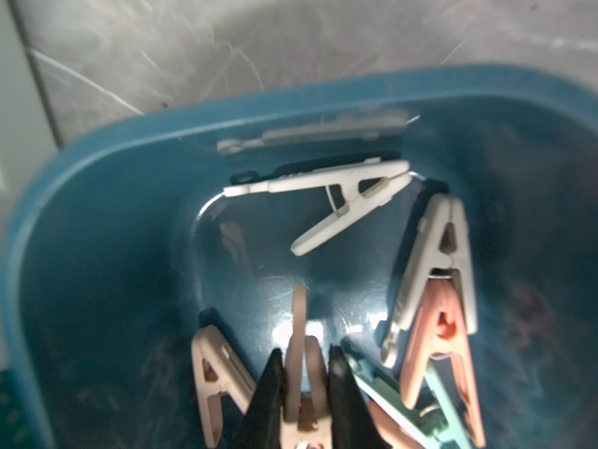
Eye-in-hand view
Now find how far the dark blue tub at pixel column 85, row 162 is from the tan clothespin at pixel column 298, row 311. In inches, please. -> Close to 3.1 inches.
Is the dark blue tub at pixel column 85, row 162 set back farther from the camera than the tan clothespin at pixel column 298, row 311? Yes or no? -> no
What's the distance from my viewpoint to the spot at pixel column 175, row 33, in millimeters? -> Close to 111 millimeters.
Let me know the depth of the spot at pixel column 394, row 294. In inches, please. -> I'd estimate 4.8 inches.
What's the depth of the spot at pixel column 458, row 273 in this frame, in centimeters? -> Around 10.6 centimeters.
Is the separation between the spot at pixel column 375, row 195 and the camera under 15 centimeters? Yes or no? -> yes
